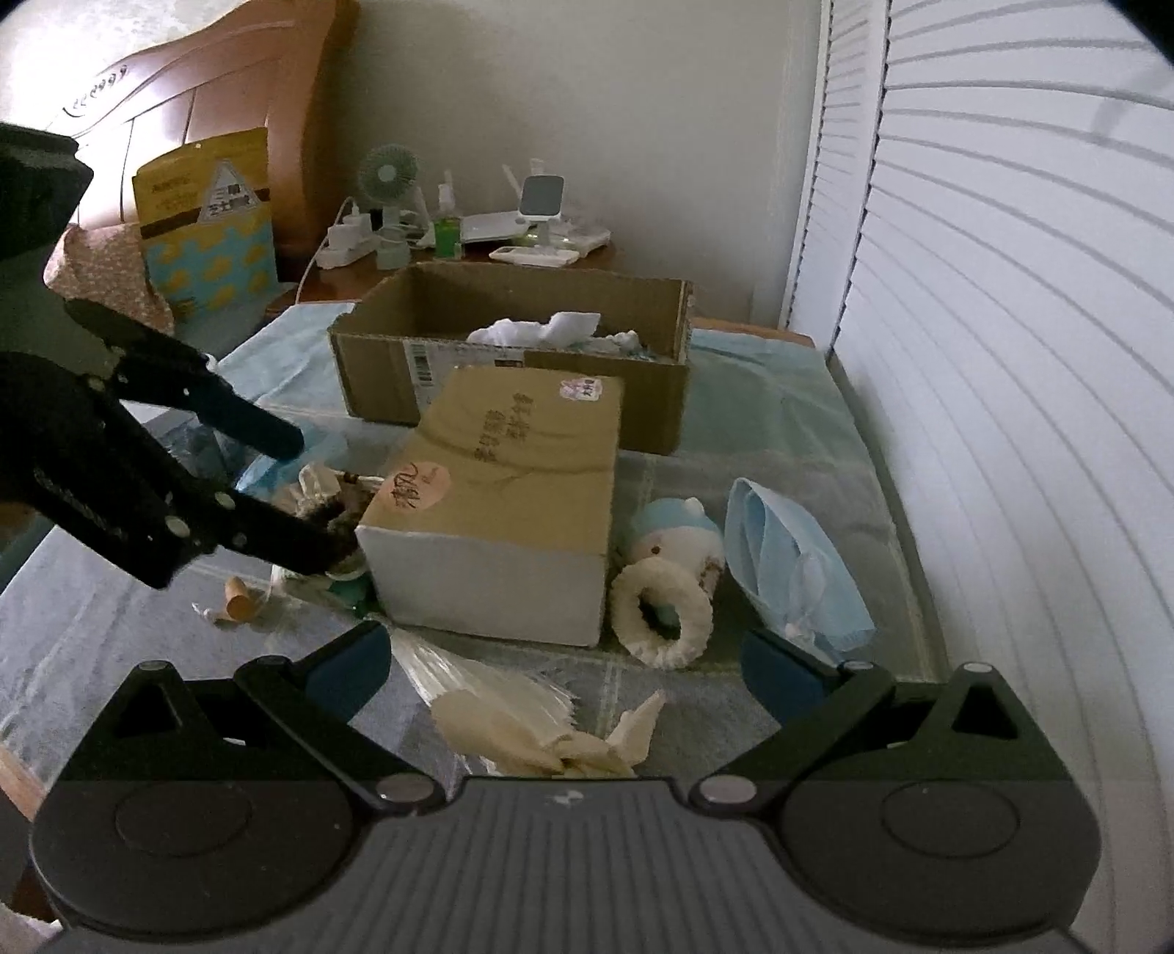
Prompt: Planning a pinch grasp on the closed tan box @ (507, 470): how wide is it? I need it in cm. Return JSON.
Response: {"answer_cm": 9.2}

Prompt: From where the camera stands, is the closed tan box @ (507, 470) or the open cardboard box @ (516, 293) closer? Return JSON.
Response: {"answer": "closed tan box"}

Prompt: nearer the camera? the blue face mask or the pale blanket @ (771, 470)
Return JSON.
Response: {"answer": "blue face mask"}

